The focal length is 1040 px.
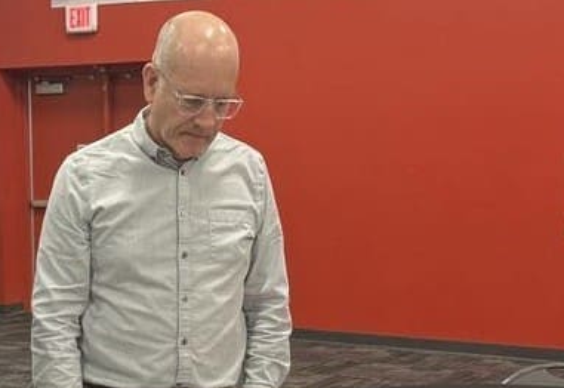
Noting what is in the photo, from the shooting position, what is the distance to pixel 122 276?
2.25 m

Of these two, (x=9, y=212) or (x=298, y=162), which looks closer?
(x=298, y=162)

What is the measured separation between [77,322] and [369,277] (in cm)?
453

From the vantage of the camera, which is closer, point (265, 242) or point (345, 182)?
point (265, 242)

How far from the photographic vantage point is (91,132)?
312 inches

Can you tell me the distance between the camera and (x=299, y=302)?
6.92m

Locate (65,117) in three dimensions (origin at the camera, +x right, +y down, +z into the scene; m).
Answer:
(-1.65, -0.58, 8.06)

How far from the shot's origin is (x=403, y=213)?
257 inches

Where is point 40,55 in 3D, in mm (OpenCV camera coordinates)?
(-1803, -1029, 7923)

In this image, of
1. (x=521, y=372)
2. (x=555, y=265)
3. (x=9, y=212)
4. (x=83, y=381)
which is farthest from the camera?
(x=9, y=212)

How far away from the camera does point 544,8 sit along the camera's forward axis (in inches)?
239

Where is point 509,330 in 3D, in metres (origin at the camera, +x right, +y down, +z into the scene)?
(1.38, 0.83, 6.18)

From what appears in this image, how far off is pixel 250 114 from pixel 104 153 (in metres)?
4.80

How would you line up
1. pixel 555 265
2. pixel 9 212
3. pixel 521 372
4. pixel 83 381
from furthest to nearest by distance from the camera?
pixel 9 212 → pixel 555 265 → pixel 521 372 → pixel 83 381

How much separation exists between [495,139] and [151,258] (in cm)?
429

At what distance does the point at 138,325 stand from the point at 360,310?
4.56 metres

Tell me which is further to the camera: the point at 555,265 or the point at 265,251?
the point at 555,265

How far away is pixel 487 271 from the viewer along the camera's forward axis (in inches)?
246

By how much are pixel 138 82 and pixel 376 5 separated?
81.0 inches

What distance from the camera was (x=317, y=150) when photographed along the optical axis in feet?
22.4

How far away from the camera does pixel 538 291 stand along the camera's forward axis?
6.07 meters

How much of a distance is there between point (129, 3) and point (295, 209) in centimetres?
195

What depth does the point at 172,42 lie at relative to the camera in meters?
2.17
